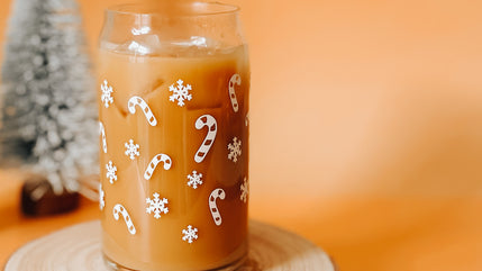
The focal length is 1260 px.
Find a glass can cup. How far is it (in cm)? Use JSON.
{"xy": [174, 142], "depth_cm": 59.5}
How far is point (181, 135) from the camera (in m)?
0.59
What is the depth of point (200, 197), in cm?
60.4
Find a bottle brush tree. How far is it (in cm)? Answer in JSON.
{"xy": [46, 83], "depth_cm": 76.8}
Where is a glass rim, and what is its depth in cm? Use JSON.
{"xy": [173, 9], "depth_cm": 66.6}
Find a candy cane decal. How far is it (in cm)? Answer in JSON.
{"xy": [208, 136], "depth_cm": 60.0}
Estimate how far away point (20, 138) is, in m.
0.78
